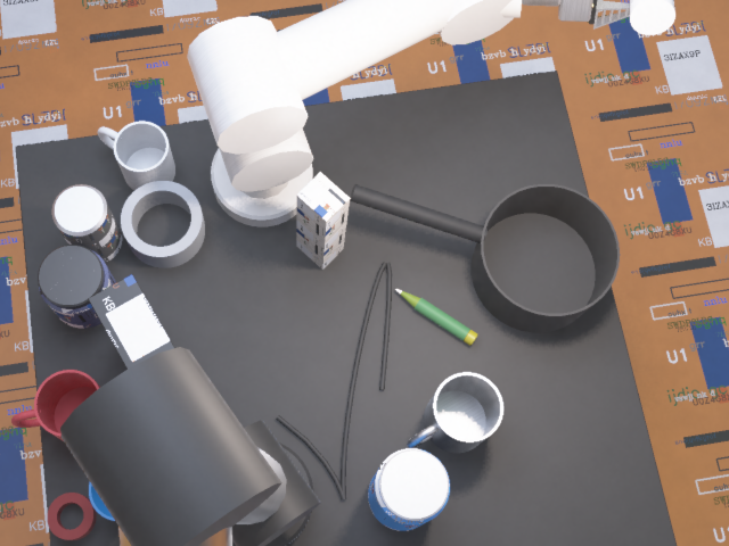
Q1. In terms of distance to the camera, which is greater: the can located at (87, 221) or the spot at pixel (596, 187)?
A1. The spot at pixel (596, 187) is more distant.

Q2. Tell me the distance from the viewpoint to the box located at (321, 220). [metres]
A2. Approximately 1.20 metres.

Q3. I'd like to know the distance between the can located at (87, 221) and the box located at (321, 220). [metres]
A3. Roughly 0.28 metres.

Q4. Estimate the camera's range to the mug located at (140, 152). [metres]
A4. 1.40 metres or so.

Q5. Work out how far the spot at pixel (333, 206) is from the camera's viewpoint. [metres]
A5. Depth: 1.20 metres.

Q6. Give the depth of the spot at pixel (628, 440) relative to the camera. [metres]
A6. Its depth is about 1.33 metres.

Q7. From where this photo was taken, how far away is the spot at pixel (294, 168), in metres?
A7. The spot at pixel (294, 168) sits about 1.26 metres away.

